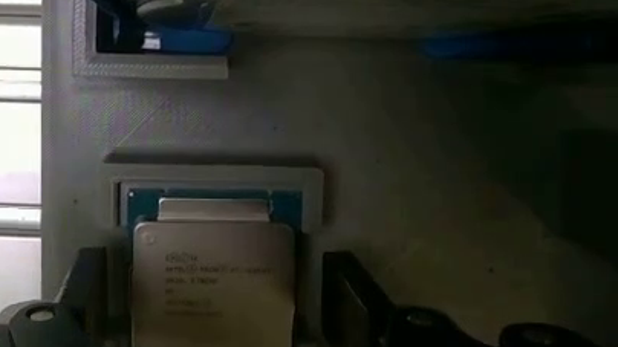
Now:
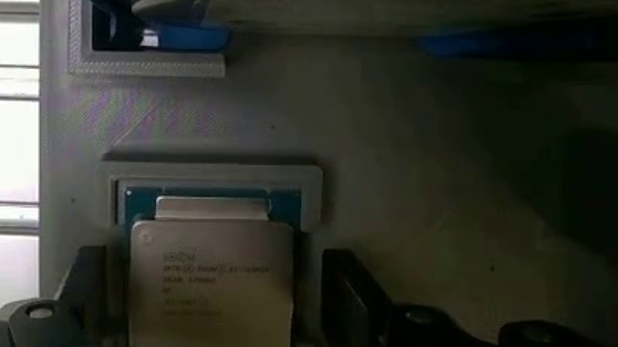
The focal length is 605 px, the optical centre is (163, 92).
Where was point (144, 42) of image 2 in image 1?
[145, 44]
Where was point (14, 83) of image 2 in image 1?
[16, 85]
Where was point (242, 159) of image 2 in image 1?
[244, 161]
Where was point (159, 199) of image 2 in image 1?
[162, 200]
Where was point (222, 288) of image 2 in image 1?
[224, 289]
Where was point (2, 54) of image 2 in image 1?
[4, 56]
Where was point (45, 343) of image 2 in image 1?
on the gripper
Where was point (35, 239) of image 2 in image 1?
[37, 240]
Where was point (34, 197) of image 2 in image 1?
[36, 199]
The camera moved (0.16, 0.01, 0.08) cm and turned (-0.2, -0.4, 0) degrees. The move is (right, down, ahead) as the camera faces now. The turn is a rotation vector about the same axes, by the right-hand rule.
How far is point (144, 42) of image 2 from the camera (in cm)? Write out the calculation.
In image 1: (145, 44)
Lens distortion: small
Corrected for the turn = (145, 44) rotated by (0.2, 0.4, 0) degrees = (149, 42)
Shift in x = 149 - 144 = 5 px, too small to triangulate
Estimated depth: about 15.8 cm
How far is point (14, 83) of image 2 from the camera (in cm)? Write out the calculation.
In image 1: (16, 85)
Lens distortion: small
Corrected for the turn = (16, 85) rotated by (0.2, 0.4, 0) degrees = (20, 83)
Shift in x = 20 - 14 = 6 px, too small to triangulate
Estimated depth: about 17.2 cm
